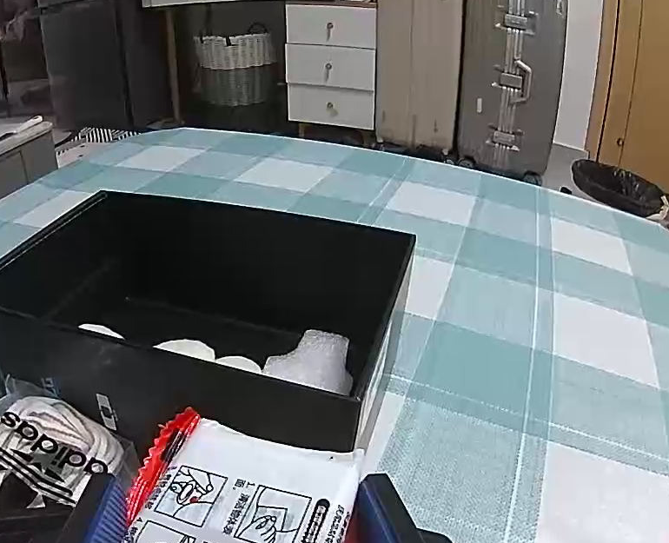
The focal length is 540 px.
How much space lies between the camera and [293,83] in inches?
77.57

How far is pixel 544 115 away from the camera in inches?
66.42

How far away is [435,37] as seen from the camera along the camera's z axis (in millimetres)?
1703

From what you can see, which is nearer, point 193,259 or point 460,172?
point 193,259

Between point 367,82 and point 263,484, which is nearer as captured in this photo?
point 263,484

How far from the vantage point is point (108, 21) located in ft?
6.517

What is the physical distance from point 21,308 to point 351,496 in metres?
0.196

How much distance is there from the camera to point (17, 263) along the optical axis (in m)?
0.219

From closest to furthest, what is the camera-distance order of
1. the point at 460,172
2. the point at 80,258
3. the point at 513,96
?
the point at 80,258, the point at 460,172, the point at 513,96

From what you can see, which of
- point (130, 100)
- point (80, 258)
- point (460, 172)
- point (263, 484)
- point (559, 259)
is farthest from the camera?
point (130, 100)

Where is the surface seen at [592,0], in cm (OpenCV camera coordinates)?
(110.0, -114.4, 182.1)

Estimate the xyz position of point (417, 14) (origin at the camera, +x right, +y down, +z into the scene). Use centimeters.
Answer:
(31.3, -88.9, 168.1)

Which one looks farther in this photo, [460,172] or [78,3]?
[78,3]

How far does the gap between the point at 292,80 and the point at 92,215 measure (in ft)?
6.006

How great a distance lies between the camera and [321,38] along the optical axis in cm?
184.7

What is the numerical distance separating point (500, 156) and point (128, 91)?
5.087 ft

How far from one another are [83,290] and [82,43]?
2309mm

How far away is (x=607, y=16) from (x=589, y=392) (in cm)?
218.2

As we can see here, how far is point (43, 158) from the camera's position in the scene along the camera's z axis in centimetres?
106.5

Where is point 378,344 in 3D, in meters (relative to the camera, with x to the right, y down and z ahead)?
(0.015, 0.024, 0.177)

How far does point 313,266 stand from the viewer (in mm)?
266

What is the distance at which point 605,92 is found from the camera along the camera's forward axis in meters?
1.990

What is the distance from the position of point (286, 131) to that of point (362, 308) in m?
1.980
